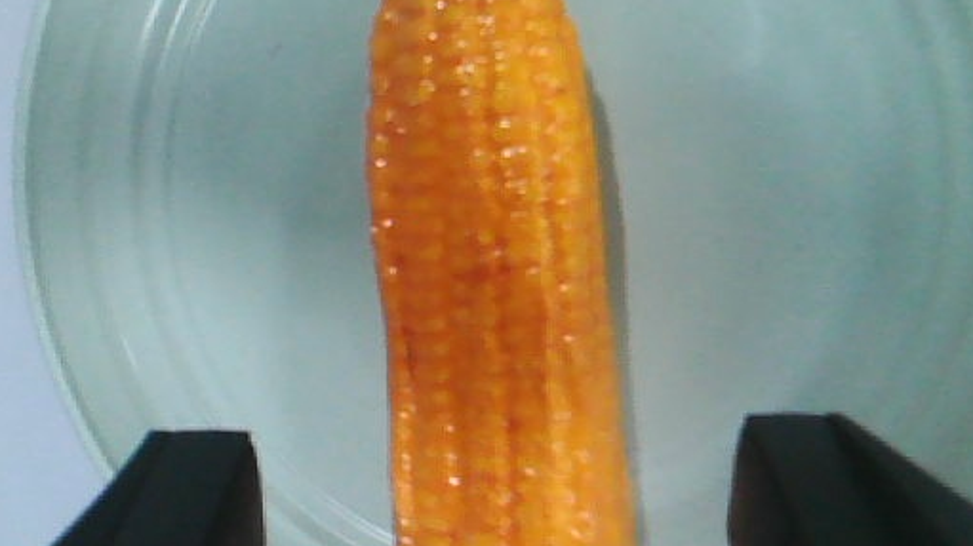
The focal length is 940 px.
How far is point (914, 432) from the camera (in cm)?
16.2
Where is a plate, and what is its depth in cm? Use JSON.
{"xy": [861, 145], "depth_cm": 16.7}
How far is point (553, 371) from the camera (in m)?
0.154
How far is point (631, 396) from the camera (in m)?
0.183
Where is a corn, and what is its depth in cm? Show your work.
Pixel: (499, 316)
Edges: (383, 309), (607, 292)
Size in pixels = sqrt((607 - 383)^2 + (309 - 292)^2) = 225 px
Actual size: about 3.8 cm
Distance = focal length * actual size / size in pixels = 940 * 3.8 / 225 = 15.9 cm
